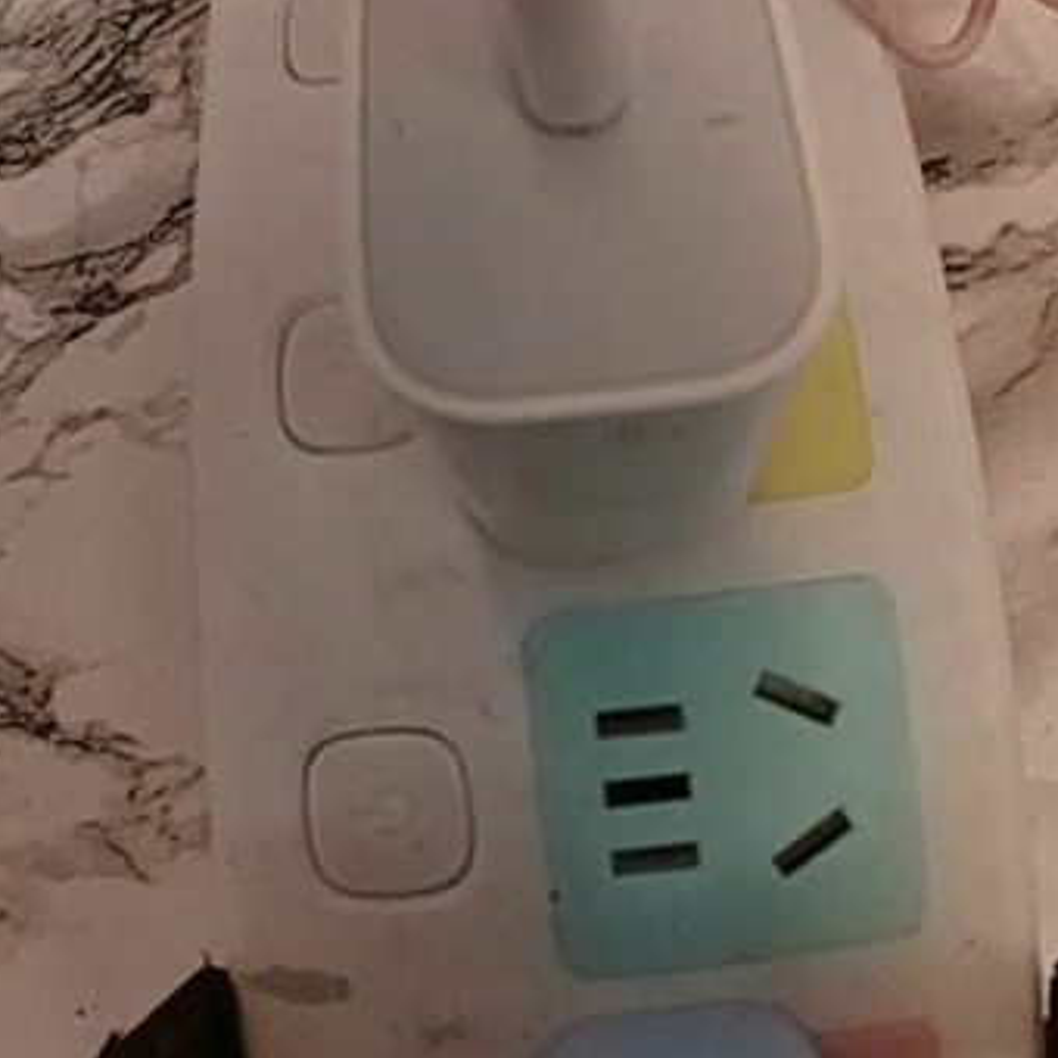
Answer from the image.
the teal socket located at column 723, row 739 real width (cm): 3.4
camera range to the white power strip located at column 530, row 801 (cm): 9.0
range to the teal socket located at column 723, row 739 (cm): 9.1
the teal socket located at column 723, row 739 to the white power strip located at column 530, row 801 dist (cm): 1.8
